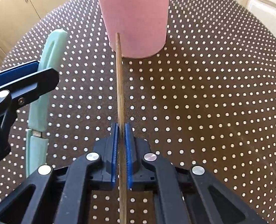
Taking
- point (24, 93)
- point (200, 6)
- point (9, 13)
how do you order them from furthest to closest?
1. point (9, 13)
2. point (200, 6)
3. point (24, 93)

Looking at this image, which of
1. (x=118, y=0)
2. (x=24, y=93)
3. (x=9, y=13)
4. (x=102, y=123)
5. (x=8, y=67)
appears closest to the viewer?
(x=24, y=93)

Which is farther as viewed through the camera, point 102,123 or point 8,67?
point 8,67

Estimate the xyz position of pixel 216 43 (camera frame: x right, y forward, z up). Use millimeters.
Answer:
(121, 194, 96)

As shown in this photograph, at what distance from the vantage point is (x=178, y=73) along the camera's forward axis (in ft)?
0.588

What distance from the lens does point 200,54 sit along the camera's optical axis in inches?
7.42

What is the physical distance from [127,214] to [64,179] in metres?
0.097

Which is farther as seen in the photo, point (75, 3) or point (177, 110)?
point (75, 3)

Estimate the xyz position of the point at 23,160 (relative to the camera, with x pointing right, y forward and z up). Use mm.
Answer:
(-133, 142, -65)

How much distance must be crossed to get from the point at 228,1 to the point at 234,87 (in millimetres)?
243

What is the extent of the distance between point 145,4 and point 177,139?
0.134 metres

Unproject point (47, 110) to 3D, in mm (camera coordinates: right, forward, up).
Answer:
(-73, 109, -1)

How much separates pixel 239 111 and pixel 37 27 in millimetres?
379

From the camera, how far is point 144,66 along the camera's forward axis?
0.184 meters

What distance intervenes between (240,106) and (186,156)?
3.62 inches

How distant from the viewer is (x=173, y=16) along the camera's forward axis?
0.714 ft

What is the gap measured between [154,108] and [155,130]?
0.92 inches

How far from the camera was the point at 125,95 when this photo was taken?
0.171 m

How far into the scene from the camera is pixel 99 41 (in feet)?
0.665

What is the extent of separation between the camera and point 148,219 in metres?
0.124

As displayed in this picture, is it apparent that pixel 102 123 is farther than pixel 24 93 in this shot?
Yes

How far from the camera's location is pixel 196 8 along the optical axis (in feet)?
0.745

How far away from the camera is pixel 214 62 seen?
18.3 cm
